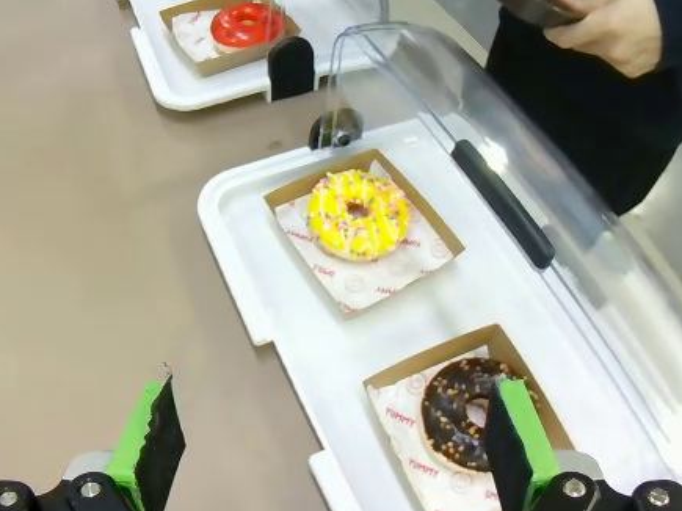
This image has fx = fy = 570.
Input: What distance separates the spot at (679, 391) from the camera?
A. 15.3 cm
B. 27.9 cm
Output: B
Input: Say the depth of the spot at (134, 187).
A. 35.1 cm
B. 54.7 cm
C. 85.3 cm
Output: B
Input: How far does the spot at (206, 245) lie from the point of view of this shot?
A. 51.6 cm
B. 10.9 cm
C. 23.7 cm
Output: A
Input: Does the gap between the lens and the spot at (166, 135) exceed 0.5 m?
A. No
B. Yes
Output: B
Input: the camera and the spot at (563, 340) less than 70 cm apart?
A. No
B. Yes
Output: B
